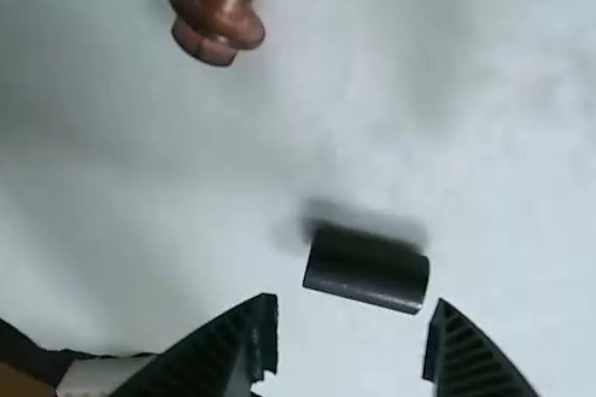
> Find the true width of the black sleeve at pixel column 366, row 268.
In reality, the black sleeve at pixel column 366, row 268 is 0.8 in wide.
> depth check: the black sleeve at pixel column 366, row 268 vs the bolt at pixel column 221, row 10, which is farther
Measured from the camera, the farther of the black sleeve at pixel column 366, row 268 and the bolt at pixel column 221, row 10 is the black sleeve.
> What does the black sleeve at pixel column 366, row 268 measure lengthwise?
The estimate for the length of the black sleeve at pixel column 366, row 268 is 1.4 in.
